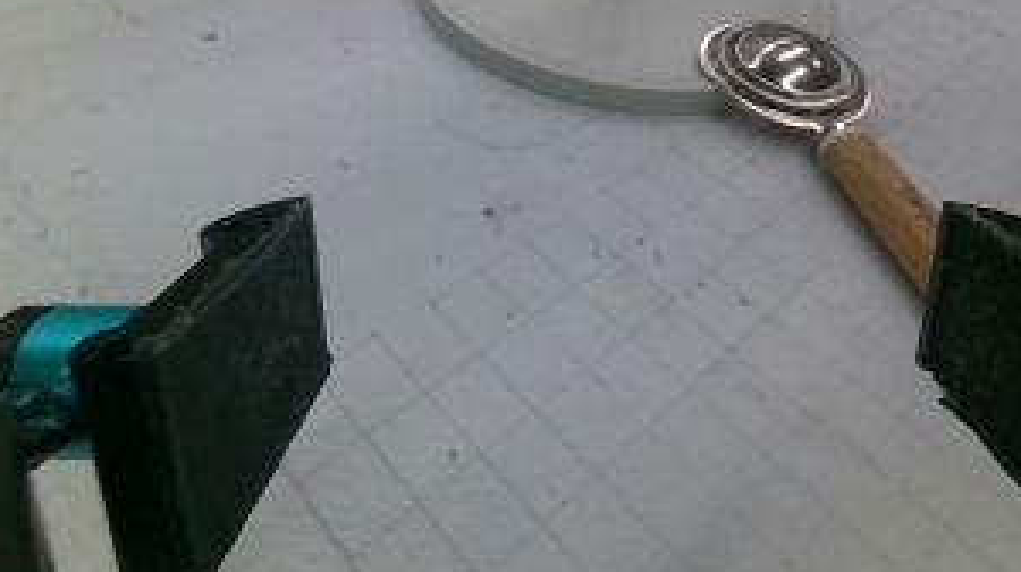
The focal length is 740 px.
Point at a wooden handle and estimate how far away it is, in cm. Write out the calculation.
Position in the image: (896, 209)
Endpoints: (868, 220), (914, 185)
Span in pixels = √((914 − 868)² + (220 − 185)²) = 58 px
Actual span ≈ 2.0 cm
Depth = focal length × actual span ÷ span in pixels = 740 × 2.0 ÷ 58 = 25.5 cm
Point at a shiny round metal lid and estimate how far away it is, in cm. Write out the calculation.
Position in the image: (770, 62)
Endpoints: (701, 47), (865, 102)
Span in pixels = √((865 − 701)² + (102 − 47)²) = 173 px
Actual span ≈ 7.2 cm
Depth = focal length × actual span ÷ span in pixels = 740 × 7.2 ÷ 173 = 30.8 cm
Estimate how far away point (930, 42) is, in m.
0.372
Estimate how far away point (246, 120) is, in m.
0.276
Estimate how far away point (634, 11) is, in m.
0.340
